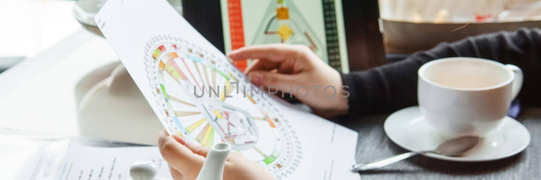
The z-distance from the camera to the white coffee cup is 709 mm.
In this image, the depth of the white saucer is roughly 758 mm.
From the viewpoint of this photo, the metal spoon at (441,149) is 726 mm away.
